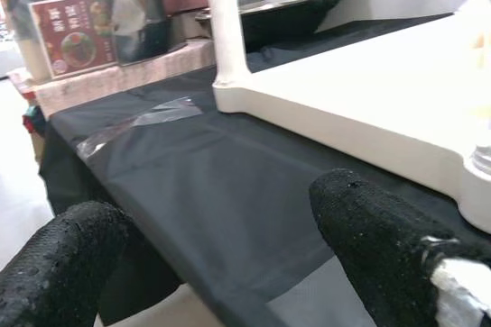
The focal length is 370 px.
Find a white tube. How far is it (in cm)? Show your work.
Pixel: (226, 26)
Opposite edges: (211, 22), (240, 19)
Span in the image = √((240 − 211)² + (22 − 19)²) = 29 px
Real span ≈ 3.5 cm
Depth = focal length × real span / span in the image = 370 × 3.5 / 29 = 44.7 cm
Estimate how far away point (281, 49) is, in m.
0.757
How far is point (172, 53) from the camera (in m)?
1.076
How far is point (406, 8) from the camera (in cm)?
84.4
